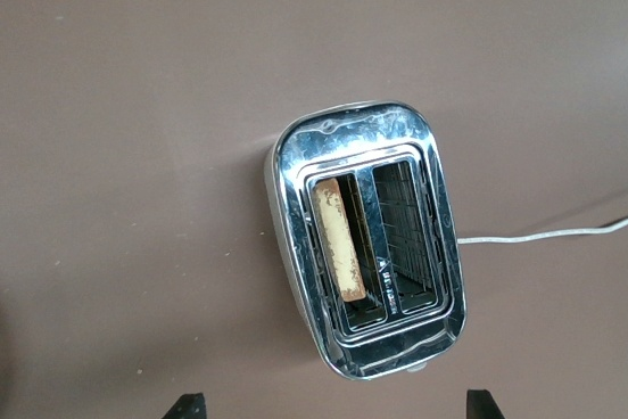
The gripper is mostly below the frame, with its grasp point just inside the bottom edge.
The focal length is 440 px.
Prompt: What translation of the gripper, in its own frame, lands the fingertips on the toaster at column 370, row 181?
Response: 1.6 cm right, 8.3 cm up and 23.5 cm forward

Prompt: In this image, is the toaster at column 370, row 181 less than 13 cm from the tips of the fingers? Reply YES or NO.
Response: NO

